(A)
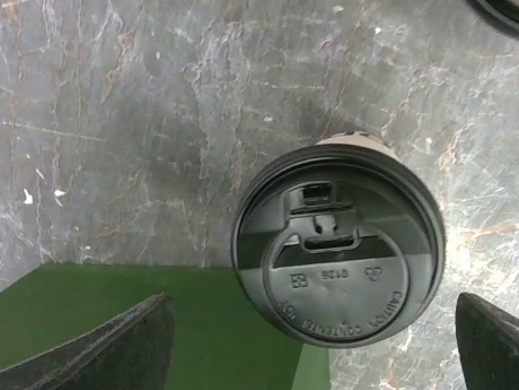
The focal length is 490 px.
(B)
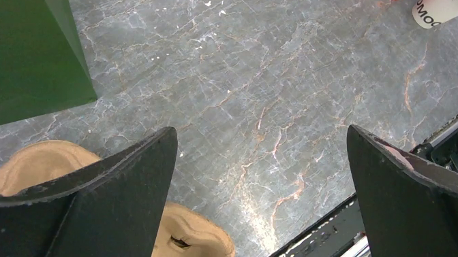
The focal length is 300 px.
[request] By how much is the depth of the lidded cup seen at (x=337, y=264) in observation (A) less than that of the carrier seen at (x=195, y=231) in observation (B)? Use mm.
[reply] 72 millimeters
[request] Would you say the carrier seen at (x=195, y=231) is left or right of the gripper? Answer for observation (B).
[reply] left
